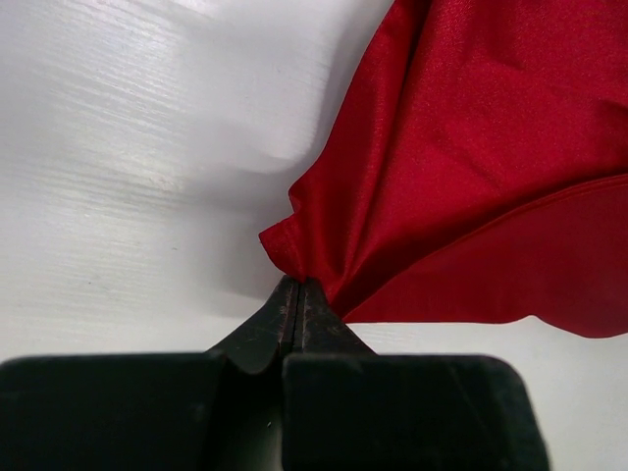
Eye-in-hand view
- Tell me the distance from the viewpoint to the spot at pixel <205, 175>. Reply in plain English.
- From the lens, the spot at pixel <205, 175> is about 16.8 centimeters away.
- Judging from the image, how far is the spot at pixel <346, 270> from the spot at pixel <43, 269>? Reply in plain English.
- Going straight from the spot at pixel <346, 270> to the spot at pixel <43, 269> covers 13.9 centimeters.
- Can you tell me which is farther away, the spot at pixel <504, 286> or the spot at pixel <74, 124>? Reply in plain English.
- Of the spot at pixel <504, 286> and the spot at pixel <74, 124>, the more remote from the camera is the spot at pixel <504, 286>.
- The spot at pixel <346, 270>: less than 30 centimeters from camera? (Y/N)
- Y
